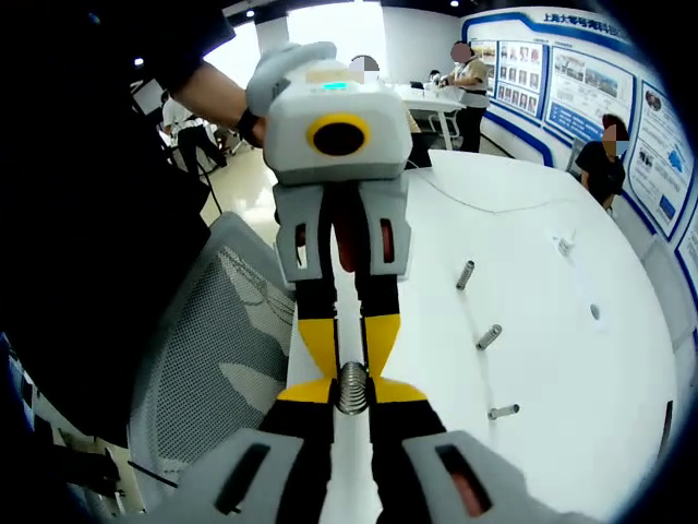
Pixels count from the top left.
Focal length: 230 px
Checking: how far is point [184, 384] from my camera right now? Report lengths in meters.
0.179 m
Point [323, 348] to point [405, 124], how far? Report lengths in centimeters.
12.2 cm
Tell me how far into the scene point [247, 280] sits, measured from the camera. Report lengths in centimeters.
30.8 cm
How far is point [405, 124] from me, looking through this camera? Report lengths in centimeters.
8.7 cm
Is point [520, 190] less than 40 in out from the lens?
Yes
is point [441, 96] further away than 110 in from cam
No
